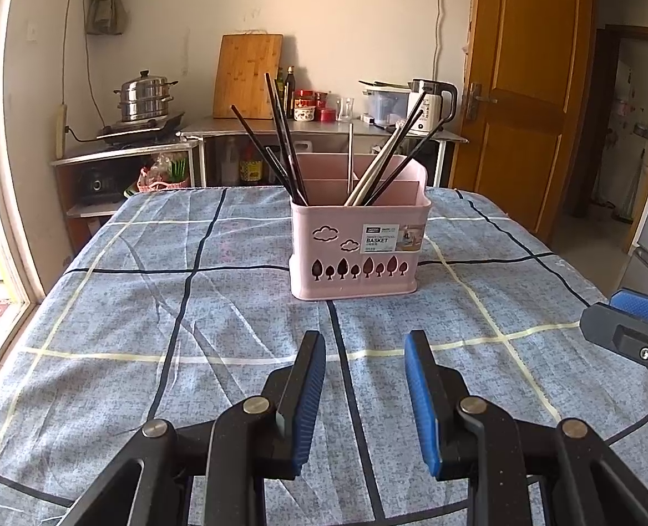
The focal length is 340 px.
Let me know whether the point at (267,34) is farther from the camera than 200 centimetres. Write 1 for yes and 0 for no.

0

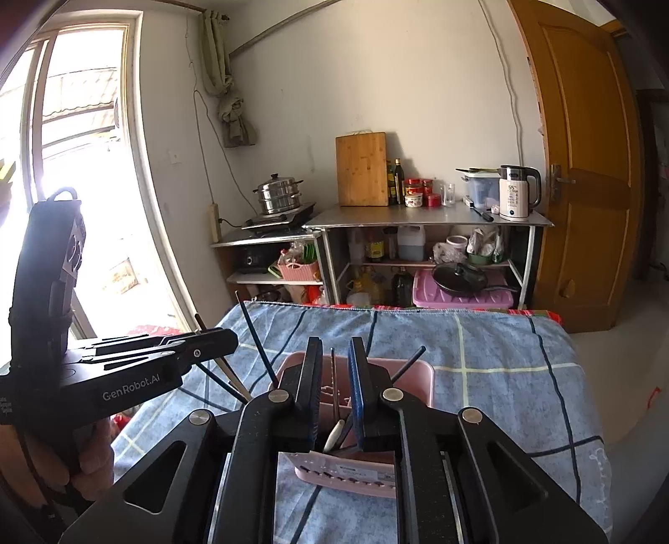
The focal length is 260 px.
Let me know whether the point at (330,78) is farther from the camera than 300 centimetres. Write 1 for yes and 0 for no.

0

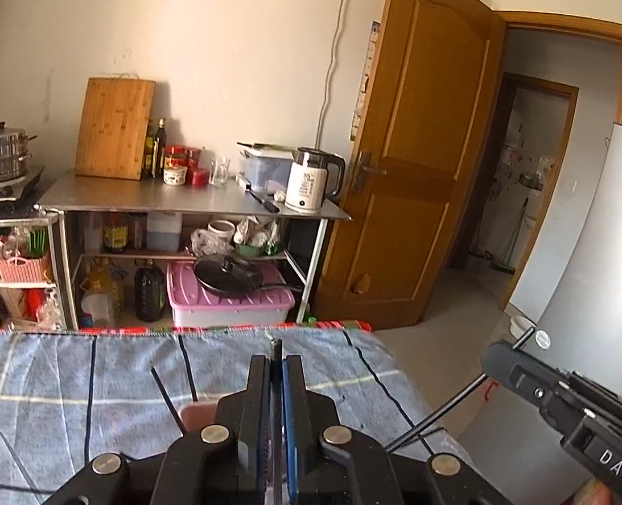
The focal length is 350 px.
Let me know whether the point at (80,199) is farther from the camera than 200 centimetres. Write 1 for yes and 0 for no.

0

